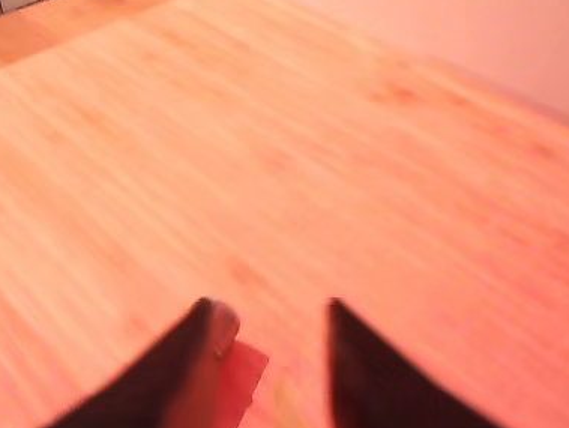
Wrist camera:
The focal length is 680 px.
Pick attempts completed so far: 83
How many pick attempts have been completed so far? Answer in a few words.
83 pick attempts

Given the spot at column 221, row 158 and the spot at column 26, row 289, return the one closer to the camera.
Should be the spot at column 26, row 289.

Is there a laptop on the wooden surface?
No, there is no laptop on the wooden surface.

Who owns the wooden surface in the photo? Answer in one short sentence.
I can't tell from the photo who owns it.

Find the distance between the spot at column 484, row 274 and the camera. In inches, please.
9.9 inches from the camera.

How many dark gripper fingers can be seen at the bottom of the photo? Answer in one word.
Two

